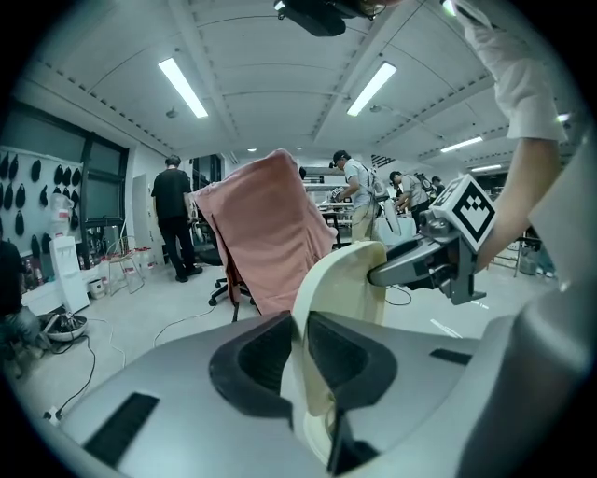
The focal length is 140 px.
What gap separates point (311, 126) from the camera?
9.345ft

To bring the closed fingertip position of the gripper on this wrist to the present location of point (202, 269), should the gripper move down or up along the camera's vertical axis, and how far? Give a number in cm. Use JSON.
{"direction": "down", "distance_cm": 43.4}

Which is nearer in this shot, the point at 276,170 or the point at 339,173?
the point at 276,170

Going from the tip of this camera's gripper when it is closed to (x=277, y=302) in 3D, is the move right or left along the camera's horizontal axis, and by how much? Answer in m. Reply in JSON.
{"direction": "left", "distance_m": 0.090}

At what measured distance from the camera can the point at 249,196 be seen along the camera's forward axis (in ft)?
1.413

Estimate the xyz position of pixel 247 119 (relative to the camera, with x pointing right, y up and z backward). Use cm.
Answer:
(-104.5, 254.7, -234.6)

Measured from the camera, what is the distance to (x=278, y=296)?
0.554 m

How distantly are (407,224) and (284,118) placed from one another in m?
3.252

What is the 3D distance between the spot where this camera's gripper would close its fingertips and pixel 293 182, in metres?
0.391

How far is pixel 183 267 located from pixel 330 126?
13.475 ft

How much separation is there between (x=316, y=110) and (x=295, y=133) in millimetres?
953

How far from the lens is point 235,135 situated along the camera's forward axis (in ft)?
8.890

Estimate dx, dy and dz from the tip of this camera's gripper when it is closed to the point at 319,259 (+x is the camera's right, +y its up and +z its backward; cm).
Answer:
(10.1, -4.3, -56.6)

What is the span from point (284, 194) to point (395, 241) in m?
2.480

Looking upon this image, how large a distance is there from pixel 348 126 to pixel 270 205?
3754 millimetres

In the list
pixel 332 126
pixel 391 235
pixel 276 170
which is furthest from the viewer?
pixel 332 126

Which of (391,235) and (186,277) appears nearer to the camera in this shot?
(186,277)

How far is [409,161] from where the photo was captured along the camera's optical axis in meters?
3.777

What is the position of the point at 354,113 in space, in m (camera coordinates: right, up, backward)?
(1.015, 2.256, -1.914)

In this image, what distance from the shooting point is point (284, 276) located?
54.8 centimetres

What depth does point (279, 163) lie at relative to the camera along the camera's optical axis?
0.381 metres

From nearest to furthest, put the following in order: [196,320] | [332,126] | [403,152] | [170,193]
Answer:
[196,320]
[170,193]
[332,126]
[403,152]

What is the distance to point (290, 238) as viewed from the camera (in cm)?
52.1

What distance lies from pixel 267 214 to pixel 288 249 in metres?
0.157

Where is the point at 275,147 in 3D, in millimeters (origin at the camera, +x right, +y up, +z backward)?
(-555, 2385, -3231)

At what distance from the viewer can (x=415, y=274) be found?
0.141 m

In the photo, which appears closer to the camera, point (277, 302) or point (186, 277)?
point (277, 302)
